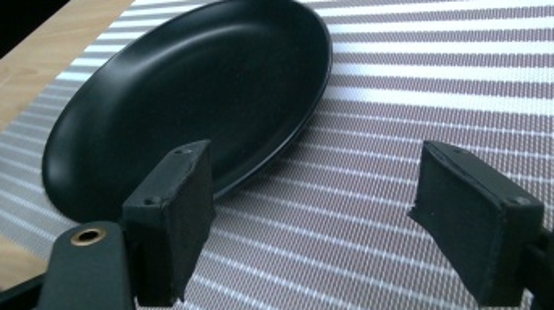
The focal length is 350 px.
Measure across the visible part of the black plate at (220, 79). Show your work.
True size: about 19.9 cm
Opposite edges: (53, 204), (320, 20)
Apparent size = sqrt((320 - 53)^2 + (204 - 20)^2) = 324 px
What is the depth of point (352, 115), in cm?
20.9
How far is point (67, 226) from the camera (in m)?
0.23
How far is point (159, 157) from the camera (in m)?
0.23
